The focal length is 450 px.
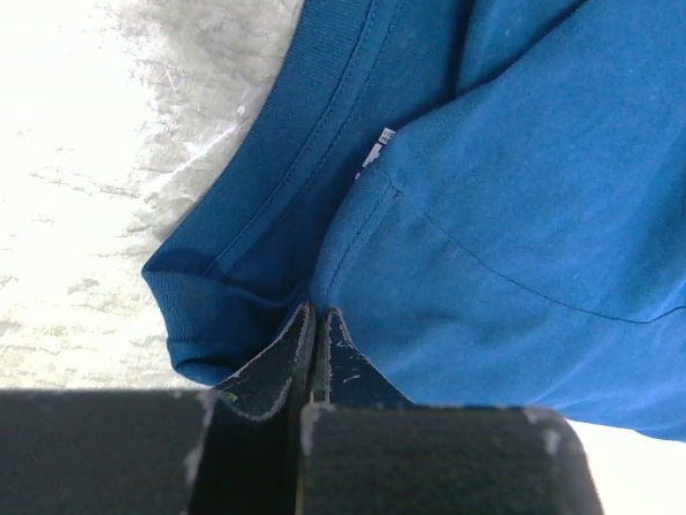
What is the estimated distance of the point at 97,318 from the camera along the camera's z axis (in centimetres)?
16.5

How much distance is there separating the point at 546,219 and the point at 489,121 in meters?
0.048

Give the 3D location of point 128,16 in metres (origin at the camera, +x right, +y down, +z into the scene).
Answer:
(-0.057, -0.064, 0.119)

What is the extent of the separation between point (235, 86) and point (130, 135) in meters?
0.035

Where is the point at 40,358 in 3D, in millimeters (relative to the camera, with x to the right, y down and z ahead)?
(-115, 38, 168)

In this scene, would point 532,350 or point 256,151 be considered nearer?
point 256,151

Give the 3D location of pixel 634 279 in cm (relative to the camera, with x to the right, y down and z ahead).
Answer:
(12.7, 1.0, 19.5)

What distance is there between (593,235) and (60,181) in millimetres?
192

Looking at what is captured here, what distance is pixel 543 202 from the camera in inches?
6.51

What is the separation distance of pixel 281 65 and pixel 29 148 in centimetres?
7.7

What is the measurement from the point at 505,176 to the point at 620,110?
43mm

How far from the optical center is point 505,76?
137mm

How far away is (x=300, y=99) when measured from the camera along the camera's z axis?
0.140 m

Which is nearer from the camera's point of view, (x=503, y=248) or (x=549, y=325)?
(x=503, y=248)

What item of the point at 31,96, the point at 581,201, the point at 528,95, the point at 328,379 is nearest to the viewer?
the point at 328,379

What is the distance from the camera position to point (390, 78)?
14.3 cm

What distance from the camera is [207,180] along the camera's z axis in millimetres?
148

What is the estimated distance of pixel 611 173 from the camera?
0.541ft

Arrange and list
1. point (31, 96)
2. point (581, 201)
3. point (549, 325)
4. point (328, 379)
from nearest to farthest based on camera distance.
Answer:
point (328, 379) < point (31, 96) < point (581, 201) < point (549, 325)

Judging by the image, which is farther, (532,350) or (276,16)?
(532,350)

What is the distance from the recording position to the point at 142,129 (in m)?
0.135

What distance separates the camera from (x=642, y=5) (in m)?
0.137

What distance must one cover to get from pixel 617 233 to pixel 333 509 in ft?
0.633
